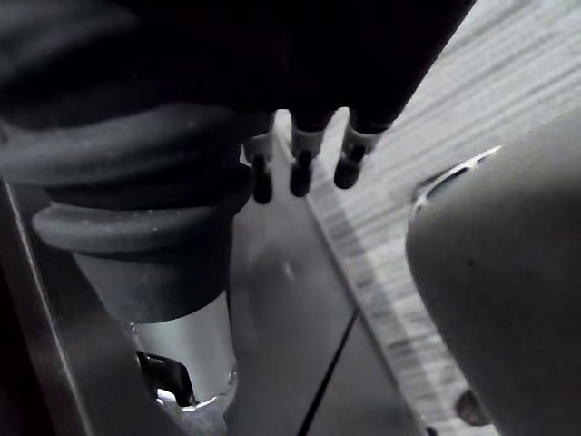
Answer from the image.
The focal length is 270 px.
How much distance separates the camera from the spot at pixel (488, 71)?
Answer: 18.3 inches.
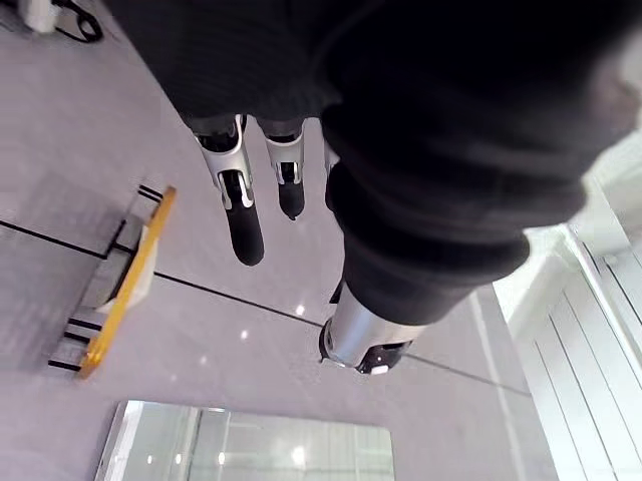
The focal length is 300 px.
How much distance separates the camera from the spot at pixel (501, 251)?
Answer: 4.1 inches.
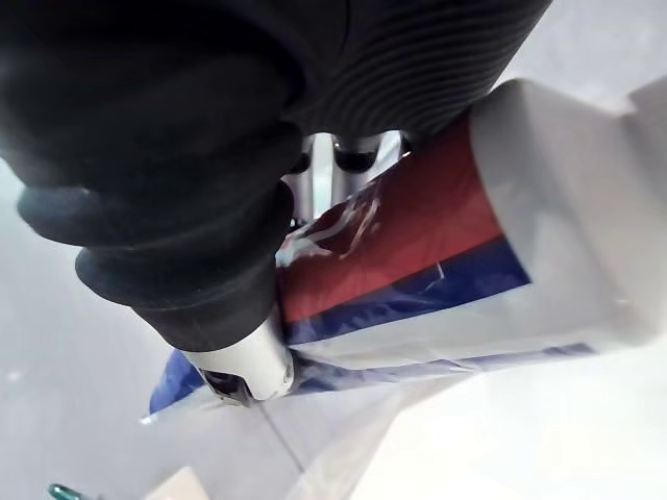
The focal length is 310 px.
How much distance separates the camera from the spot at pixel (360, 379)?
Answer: 4.1 inches.
